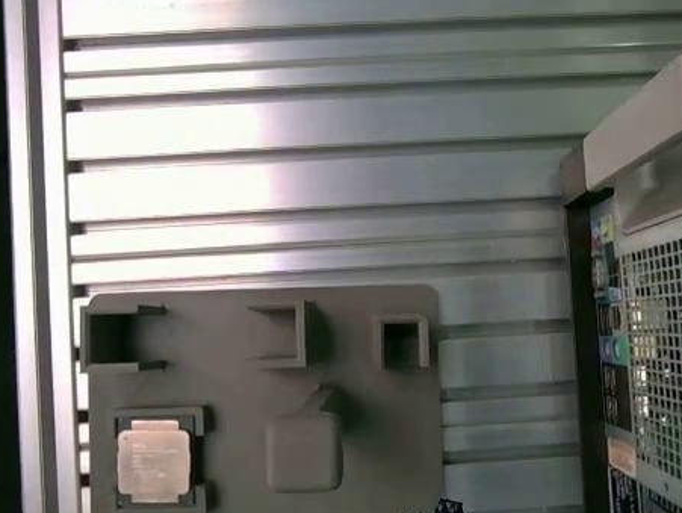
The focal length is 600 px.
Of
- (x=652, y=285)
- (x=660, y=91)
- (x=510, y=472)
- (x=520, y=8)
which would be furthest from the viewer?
(x=520, y=8)

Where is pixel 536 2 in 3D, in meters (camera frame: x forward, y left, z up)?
(0.396, -0.128, 0.166)

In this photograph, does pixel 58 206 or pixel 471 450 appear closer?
pixel 471 450

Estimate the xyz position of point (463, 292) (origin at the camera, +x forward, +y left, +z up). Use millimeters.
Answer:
(379, -78, -23)

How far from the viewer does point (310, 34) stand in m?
0.403

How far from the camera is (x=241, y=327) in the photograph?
378mm

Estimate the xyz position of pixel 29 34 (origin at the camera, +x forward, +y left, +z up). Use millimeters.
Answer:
(416, 201, 143)

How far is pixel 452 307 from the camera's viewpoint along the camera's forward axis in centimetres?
37.8

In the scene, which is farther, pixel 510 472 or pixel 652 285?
pixel 510 472

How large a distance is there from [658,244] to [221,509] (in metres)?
0.292

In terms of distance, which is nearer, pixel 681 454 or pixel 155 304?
pixel 681 454

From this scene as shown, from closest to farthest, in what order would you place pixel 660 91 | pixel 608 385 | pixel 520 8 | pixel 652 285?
pixel 660 91 < pixel 652 285 < pixel 608 385 < pixel 520 8

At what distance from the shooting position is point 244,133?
398 mm

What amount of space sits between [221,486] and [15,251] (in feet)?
0.651

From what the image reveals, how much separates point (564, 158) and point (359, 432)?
210mm

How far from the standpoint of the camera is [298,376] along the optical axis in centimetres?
37.2

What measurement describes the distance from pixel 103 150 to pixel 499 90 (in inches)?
10.17

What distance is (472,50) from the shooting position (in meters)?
0.395

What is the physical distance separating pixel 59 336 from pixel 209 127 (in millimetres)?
164

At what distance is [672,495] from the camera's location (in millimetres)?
266

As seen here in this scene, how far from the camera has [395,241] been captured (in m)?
0.385

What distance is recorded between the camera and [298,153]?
0.395 metres
